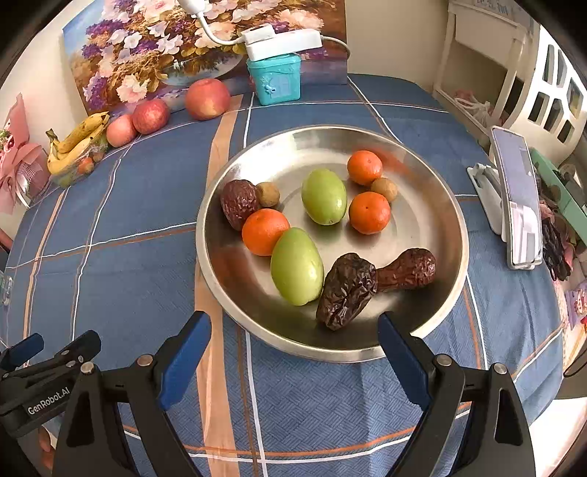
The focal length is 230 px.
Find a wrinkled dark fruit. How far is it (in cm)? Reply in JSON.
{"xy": [351, 280], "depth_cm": 14.4}
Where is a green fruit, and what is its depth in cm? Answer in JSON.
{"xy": [296, 262], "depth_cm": 14.5}
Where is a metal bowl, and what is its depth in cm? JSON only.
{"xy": [426, 216], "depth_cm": 18.9}
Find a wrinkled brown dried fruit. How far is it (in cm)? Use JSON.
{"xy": [412, 270], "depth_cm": 14.4}
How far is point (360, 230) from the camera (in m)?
0.18
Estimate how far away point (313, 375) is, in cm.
14.3
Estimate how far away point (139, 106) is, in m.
0.28
